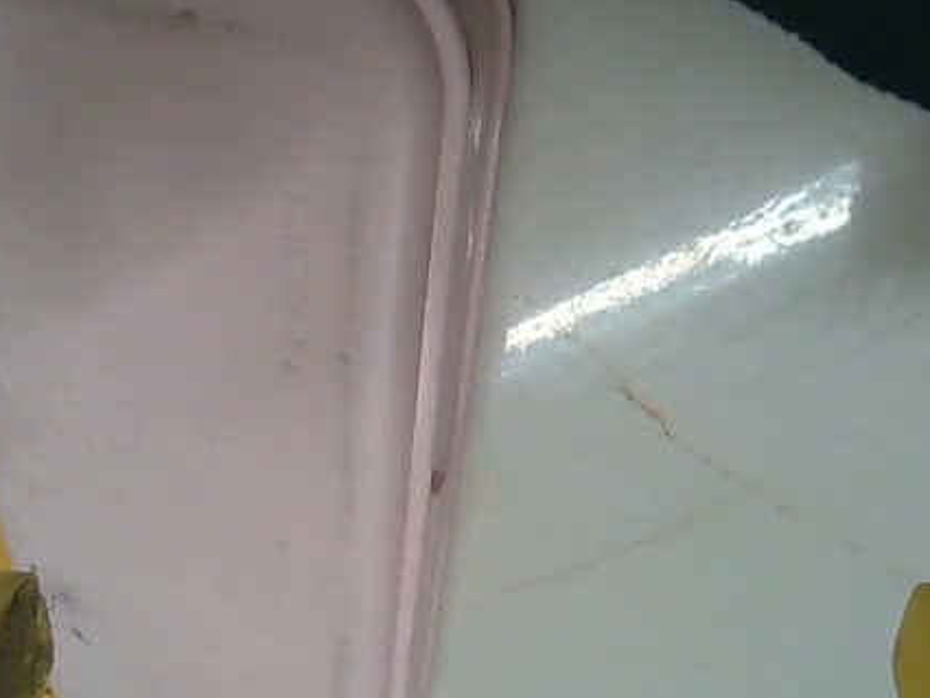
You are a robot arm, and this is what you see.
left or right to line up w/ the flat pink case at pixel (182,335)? Should be left.
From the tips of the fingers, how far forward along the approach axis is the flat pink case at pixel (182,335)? 0.043 m forward.
